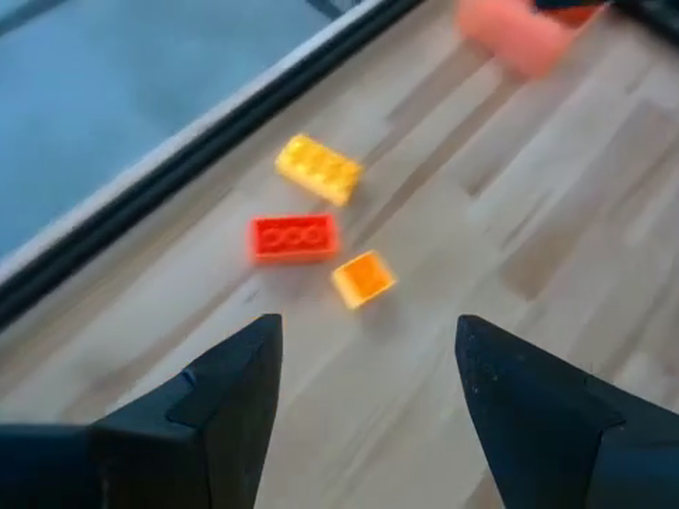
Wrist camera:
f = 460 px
If the gripper stays put, does the red block at 296,239 need to shift left to align with it? Yes or no?
No.
Robot gripper question: is the small orange block at 362,277 within 10 cm of the fingertips in a straight line? Yes or no?
No.
